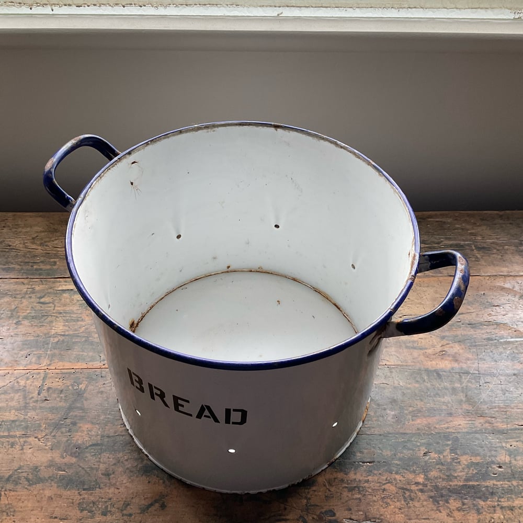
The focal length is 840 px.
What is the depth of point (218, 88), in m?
1.08
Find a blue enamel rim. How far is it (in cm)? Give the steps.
Location: (240, 364)
Edge pixels: (65, 257), (416, 273)
Apparent size = √((416 − 65)² + (273 − 257)²) = 351 px
Actual size ≈ 29.7 cm
Distance from the camera = focal length × actual size ÷ apparent size = 840 × 29.7 ÷ 351 = 71.1 cm
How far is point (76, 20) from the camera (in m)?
1.01
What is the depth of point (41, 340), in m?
0.96
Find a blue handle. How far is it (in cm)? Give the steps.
Location: (446, 303)
Edge pixels: (410, 334), (461, 256)
Apparent size = √((461 − 410)² + (334 − 256)²) = 93 px
Actual size ≈ 8.2 cm
Distance from the camera = focal length × actual size ÷ apparent size = 840 × 8.2 ÷ 93 = 74.1 cm
